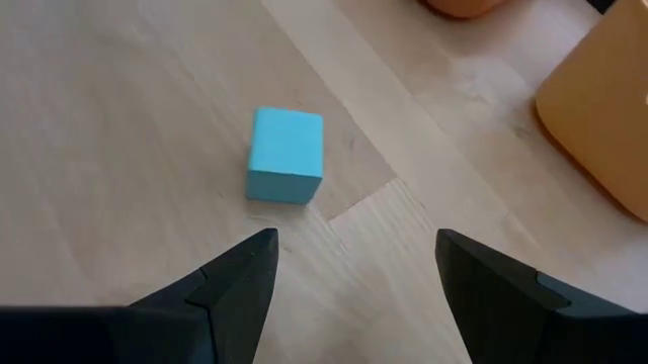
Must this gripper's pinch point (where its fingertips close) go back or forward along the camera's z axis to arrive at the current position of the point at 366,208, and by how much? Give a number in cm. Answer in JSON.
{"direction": "forward", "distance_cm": 5.2}

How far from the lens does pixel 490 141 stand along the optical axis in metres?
0.201

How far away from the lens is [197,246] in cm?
13.6

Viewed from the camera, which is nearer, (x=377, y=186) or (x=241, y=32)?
(x=377, y=186)

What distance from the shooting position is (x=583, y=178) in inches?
8.10

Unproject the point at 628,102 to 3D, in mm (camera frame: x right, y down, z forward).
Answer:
(154, -41, 166)

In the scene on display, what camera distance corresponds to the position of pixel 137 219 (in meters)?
0.134

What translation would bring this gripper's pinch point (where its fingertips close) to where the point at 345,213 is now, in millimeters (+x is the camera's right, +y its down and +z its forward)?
(-1, -4, 48)

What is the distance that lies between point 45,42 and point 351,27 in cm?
16.8

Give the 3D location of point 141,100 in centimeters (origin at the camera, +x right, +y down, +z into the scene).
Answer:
(-8.9, -4.0, 15.7)

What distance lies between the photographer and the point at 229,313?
6.8cm

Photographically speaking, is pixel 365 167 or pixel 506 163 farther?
pixel 506 163

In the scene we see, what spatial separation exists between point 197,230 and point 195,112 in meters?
0.060

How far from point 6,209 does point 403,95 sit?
196mm

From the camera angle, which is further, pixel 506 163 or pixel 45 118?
pixel 506 163

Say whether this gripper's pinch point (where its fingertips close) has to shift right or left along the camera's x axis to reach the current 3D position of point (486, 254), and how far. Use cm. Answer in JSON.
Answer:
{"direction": "right", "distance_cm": 3.0}

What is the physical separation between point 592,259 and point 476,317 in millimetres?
148

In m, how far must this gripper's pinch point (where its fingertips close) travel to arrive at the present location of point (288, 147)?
0.048

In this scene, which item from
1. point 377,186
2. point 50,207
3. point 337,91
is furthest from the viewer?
point 337,91

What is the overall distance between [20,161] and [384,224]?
158 millimetres

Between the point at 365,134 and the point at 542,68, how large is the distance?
16.9cm

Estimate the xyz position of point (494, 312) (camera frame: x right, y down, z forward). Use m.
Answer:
(0.038, 0.029, 0.074)

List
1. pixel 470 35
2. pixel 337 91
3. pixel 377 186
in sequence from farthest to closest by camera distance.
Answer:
pixel 470 35
pixel 337 91
pixel 377 186

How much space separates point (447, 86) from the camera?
0.698 ft

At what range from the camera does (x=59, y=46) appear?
159 millimetres

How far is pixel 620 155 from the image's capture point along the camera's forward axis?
18.2 centimetres

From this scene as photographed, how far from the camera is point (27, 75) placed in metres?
0.149
